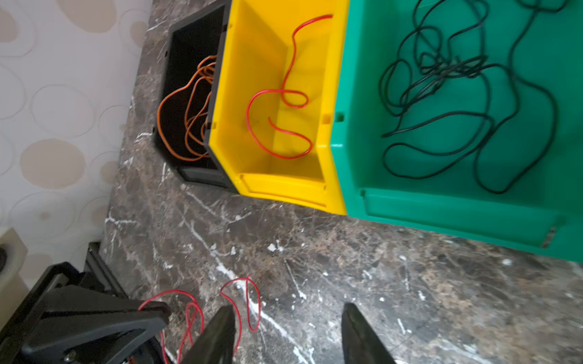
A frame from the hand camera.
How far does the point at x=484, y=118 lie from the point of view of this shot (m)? Roughly 0.162 metres.
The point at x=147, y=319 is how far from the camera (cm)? Around 17.2 centimetres.
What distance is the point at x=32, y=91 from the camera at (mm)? Roughly 463 millimetres.
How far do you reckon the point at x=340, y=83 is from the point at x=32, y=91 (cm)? 64.9 centimetres
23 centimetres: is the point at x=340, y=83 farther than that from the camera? no
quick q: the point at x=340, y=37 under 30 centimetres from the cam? yes
